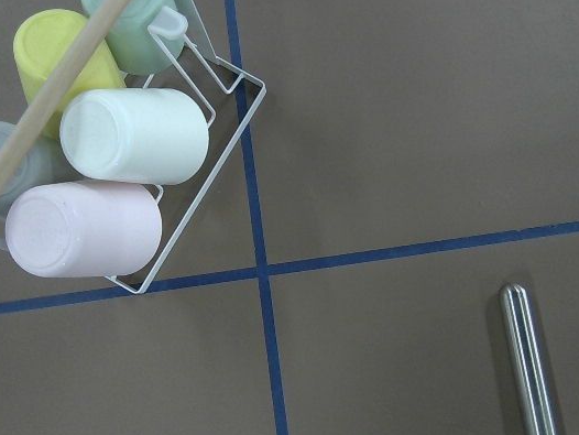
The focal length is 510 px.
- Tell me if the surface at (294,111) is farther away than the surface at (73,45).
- Yep
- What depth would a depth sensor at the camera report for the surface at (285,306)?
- ~46.1 cm
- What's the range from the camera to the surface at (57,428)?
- ~45.7 cm
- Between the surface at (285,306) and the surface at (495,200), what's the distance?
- ~21.4 cm
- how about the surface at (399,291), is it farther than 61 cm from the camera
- Nope
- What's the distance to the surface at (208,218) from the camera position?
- ~47.8 cm
